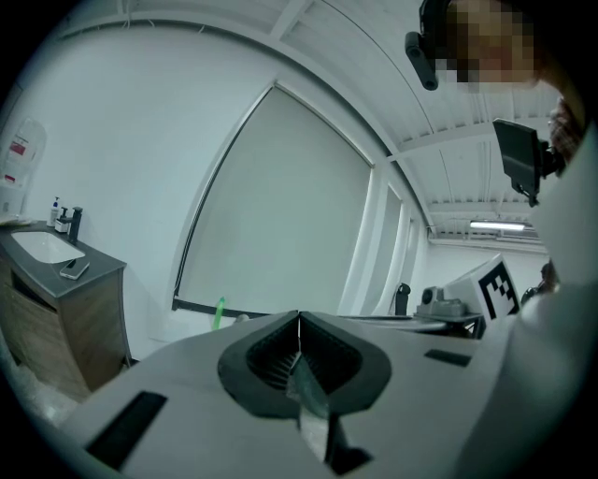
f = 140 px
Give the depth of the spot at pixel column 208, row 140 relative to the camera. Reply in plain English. The z-distance from the camera to the spot at pixel column 208, row 140 is 63.1 centimetres.
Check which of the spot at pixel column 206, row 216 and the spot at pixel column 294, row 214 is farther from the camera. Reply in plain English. Of the spot at pixel column 206, row 216 and the spot at pixel column 294, row 214, the more remote from the camera is the spot at pixel column 294, row 214.
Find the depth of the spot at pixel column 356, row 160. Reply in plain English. Seen from the camera, the spot at pixel column 356, row 160 lies at a depth of 157.0 centimetres.
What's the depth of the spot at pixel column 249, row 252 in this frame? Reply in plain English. The spot at pixel column 249, row 252 has a depth from the camera of 99.6 centimetres.
